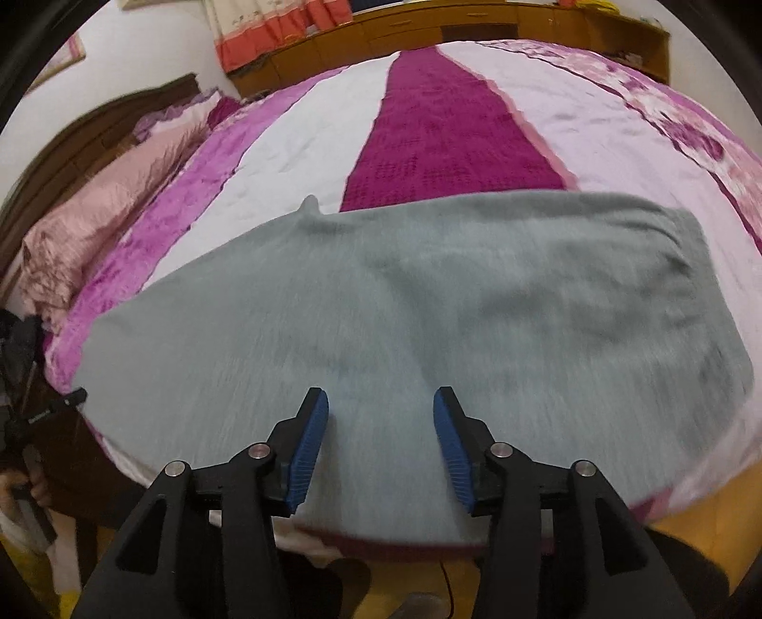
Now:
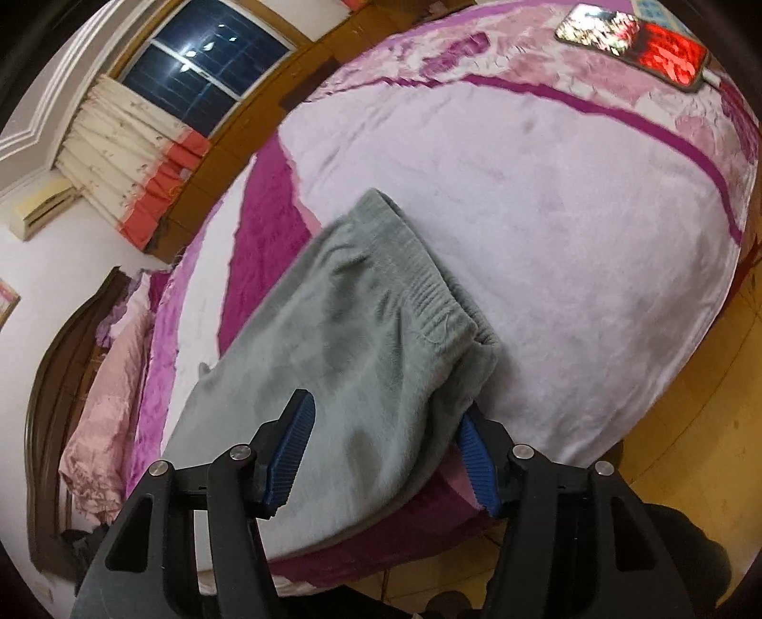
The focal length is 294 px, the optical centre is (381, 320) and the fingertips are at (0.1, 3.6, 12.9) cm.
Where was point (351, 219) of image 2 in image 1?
[675, 220]
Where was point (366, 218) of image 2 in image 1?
[693, 236]
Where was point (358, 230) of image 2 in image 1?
[685, 239]
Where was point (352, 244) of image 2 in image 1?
[680, 244]
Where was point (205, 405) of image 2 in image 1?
[306, 246]
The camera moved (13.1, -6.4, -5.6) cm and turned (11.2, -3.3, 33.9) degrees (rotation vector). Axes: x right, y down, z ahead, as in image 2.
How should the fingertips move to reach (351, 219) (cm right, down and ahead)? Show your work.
Match in image 1: (675, 220)
Lens distortion: too large to triangulate
Estimated depth ≈ 15.6 cm
Right of the camera ≈ -1.7 cm
Down from the camera ≈ -5.6 cm
Offset = (right, down, depth) − fingertips = (-1.7, -5.6, 15.6) − (0.1, 3.6, 12.9) = (-1.8, -9.2, 2.7) cm
If I closed now, would that point be between the fingertips? no
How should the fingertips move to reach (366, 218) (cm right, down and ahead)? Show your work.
Match in image 1: (693, 236)
Lens distortion: too large to triangulate
Estimated depth ≈ 14.9 cm
Right of the camera ≈ -0.7 cm
Down from the camera ≈ -5.4 cm
Offset = (right, down, depth) − fingertips = (-0.7, -5.4, 14.9) − (0.1, 3.6, 12.9) = (-0.8, -9.0, 2.0) cm
If I closed now, would that point be between the fingertips? no
